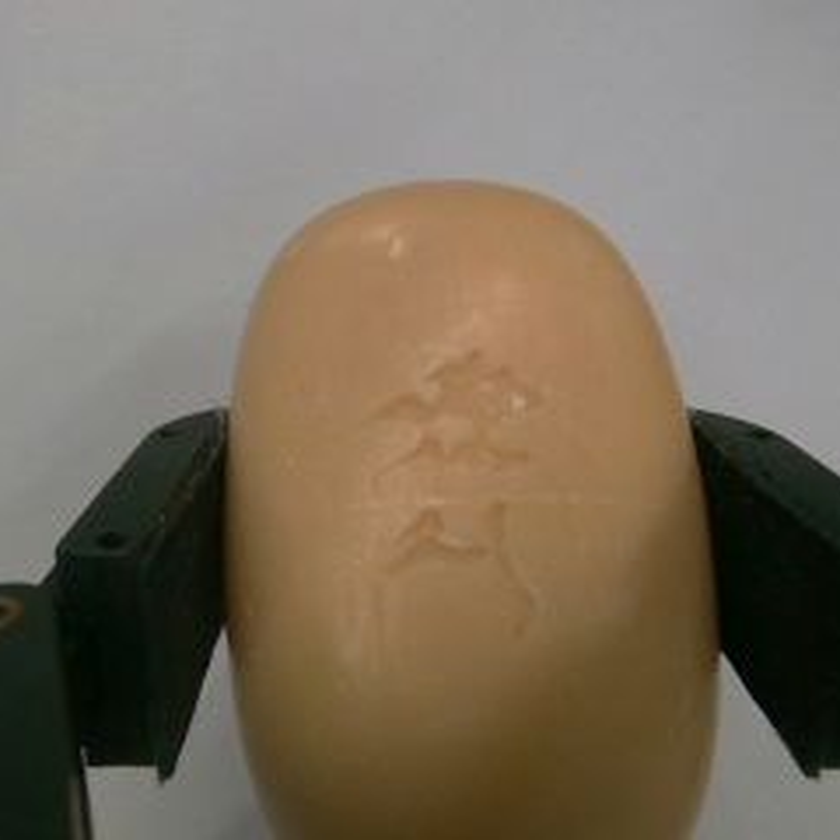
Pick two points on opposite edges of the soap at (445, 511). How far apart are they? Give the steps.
Physical size ≈ 5.1 cm
Edges: (225, 511), (701, 511)
Apparent size = 701 - 225 = 476 px
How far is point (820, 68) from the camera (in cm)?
21.1
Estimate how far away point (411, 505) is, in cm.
7.4
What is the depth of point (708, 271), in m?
0.181
